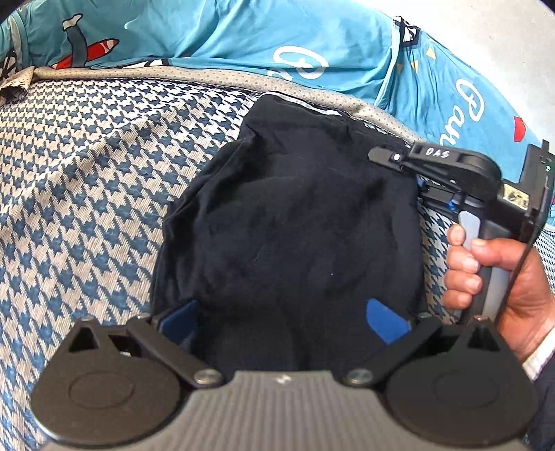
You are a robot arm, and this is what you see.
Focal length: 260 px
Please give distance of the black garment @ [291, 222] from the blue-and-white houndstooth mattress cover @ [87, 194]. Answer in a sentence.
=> A string stretched from the black garment @ [291, 222] to the blue-and-white houndstooth mattress cover @ [87, 194] would measure 17.4 cm.
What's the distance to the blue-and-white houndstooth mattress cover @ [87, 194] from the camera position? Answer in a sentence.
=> The depth at the blue-and-white houndstooth mattress cover @ [87, 194] is 16.9 cm.
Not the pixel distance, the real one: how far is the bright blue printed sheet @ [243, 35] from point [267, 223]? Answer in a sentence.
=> From the bright blue printed sheet @ [243, 35] to point [267, 223] it is 28.6 cm.
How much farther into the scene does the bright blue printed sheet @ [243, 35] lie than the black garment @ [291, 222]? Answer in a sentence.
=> Subtracting the depth of the black garment @ [291, 222] from that of the bright blue printed sheet @ [243, 35] gives 8.1 cm.
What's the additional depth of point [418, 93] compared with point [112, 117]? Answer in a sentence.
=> The distance from the camera to point [418, 93] exceeds that to point [112, 117] by 10.0 cm.
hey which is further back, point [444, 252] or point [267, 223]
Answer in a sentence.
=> In terms of distance to the camera, between point [444, 252] and point [267, 223] the larger belongs to point [444, 252].
